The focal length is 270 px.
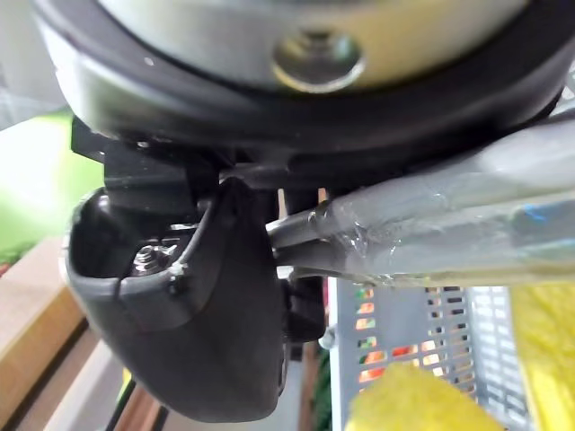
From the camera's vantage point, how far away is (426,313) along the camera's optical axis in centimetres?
26.5

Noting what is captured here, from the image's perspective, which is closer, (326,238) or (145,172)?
(145,172)

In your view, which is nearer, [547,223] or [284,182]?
[547,223]

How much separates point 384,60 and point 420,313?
0.27 metres

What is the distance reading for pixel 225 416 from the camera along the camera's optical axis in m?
0.08

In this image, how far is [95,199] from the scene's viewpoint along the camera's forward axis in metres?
0.06

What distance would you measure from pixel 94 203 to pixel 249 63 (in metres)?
0.05

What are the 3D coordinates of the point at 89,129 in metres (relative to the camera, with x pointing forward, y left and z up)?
(0.061, 0.046, 0.020)

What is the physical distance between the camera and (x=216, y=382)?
0.07 m

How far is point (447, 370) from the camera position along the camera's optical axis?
26.8cm

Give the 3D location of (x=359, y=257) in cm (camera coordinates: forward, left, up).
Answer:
(7.2, -1.8, -1.0)

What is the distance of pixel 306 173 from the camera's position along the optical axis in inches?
2.57

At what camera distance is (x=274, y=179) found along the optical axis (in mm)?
69

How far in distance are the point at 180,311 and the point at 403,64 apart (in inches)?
2.31

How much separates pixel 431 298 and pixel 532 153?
25.9 cm

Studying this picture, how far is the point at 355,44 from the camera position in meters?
0.04

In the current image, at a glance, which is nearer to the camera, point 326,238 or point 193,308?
point 193,308

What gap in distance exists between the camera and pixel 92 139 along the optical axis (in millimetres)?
62

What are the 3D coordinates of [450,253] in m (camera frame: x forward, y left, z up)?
(0.059, -0.035, -0.007)

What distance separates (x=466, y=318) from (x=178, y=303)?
32.4 centimetres

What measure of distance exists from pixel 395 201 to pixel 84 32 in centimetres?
6.4
